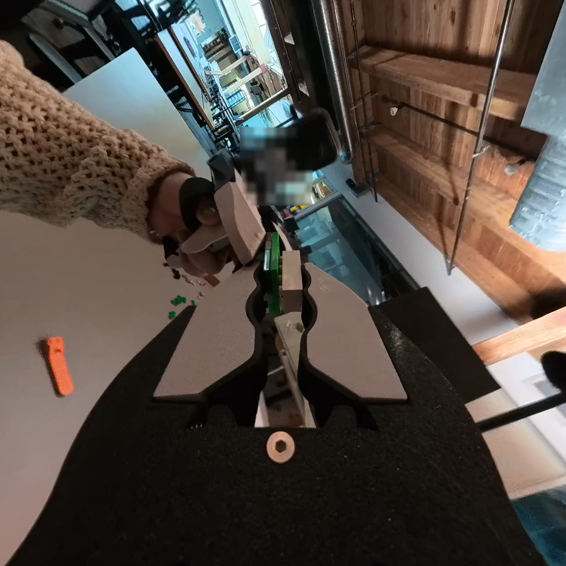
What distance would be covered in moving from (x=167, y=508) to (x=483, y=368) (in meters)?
0.75

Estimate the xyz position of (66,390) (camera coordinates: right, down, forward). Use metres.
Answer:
(-0.264, 0.131, 0.290)

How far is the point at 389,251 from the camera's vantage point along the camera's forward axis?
474.3 cm

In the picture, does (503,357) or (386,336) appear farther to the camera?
(503,357)

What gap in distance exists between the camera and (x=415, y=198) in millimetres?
4886

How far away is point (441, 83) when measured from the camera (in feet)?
8.44

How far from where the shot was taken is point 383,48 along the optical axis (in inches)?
145.91

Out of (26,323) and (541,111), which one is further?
(541,111)

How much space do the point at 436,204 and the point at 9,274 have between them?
5325 millimetres

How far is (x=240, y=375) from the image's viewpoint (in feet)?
0.22

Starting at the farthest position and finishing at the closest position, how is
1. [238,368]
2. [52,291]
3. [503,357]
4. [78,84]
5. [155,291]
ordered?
[503,357] → [78,84] → [155,291] → [52,291] → [238,368]

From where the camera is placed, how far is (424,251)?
4.39m

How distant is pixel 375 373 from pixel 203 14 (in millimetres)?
6500

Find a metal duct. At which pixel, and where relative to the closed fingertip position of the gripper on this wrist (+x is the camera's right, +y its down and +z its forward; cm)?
(334, 76), offset (86.4, -347.5, 387.0)

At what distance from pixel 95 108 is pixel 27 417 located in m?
0.71

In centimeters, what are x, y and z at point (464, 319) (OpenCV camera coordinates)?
(272.2, 54.3, 356.9)

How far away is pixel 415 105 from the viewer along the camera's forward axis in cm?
364.0

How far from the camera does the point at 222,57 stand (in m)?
4.80
